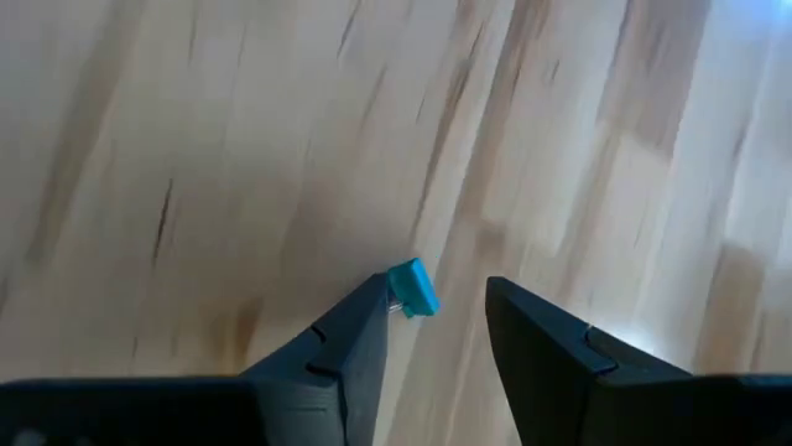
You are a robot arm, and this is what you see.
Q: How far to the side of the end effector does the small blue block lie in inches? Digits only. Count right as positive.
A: -0.3
